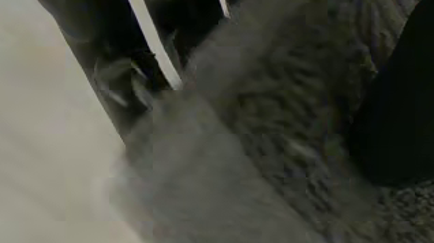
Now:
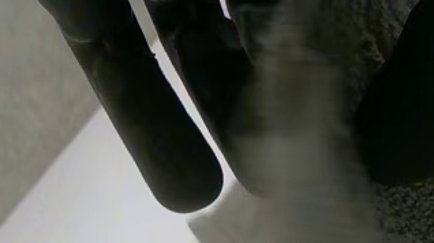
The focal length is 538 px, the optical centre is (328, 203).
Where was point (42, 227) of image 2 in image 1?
out of view
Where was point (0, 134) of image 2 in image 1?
out of view
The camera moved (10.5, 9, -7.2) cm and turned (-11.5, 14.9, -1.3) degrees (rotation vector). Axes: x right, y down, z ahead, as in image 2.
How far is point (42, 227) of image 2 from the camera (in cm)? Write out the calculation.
Match in image 1: out of view, so can't triangulate
Estimated depth ≈ 57.3 cm
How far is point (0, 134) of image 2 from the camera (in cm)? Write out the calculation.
Match in image 1: out of view, so can't triangulate
Estimated depth ≈ 62.5 cm
